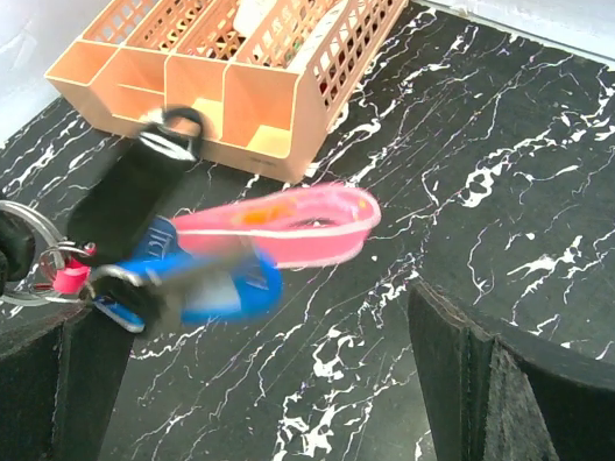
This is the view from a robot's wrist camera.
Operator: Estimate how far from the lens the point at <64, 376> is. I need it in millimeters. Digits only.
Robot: 95
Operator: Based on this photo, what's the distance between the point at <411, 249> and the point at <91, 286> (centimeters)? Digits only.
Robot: 31.2
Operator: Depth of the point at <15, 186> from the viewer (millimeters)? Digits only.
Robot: 583
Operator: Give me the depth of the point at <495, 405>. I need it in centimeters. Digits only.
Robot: 8.8
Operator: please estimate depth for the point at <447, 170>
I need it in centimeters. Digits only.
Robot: 42.2
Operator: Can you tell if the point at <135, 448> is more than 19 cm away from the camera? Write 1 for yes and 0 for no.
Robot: 1
